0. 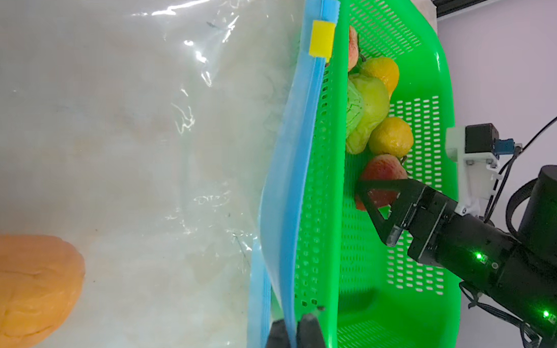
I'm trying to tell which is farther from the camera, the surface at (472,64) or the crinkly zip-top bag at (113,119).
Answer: the surface at (472,64)
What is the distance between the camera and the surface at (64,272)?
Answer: roughly 17.3 cm
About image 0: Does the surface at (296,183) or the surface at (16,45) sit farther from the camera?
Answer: the surface at (16,45)
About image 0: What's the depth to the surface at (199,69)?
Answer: roughly 28.7 cm
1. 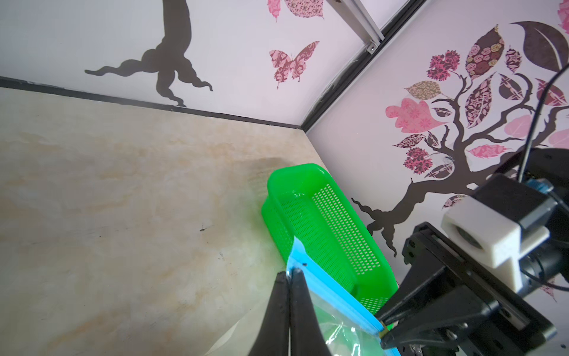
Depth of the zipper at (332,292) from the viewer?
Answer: roughly 11.7 cm
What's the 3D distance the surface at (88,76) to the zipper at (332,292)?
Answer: roughly 54.7 cm
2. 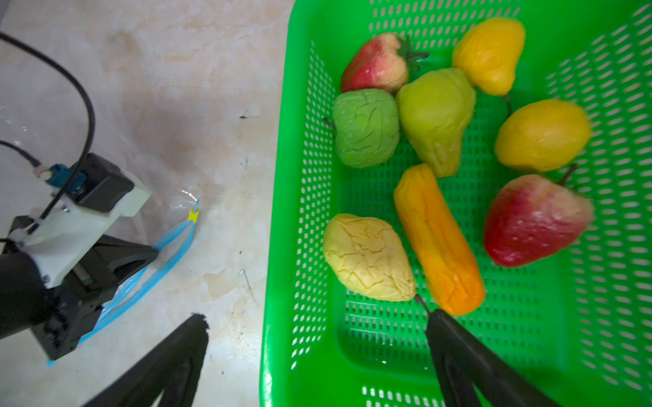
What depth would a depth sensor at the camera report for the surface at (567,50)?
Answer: roughly 19.7 cm
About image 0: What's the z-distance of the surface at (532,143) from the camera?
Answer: roughly 63.1 cm
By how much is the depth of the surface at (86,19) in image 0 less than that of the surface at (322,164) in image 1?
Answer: 60.5 cm
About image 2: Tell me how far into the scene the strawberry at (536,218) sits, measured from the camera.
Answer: roughly 17.0 cm
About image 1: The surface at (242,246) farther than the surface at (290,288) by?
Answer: roughly 32.3 cm
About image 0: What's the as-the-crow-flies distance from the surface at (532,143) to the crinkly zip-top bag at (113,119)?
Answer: roughly 71.8 cm
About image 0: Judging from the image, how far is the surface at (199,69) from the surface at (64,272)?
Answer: roughly 17.5 cm
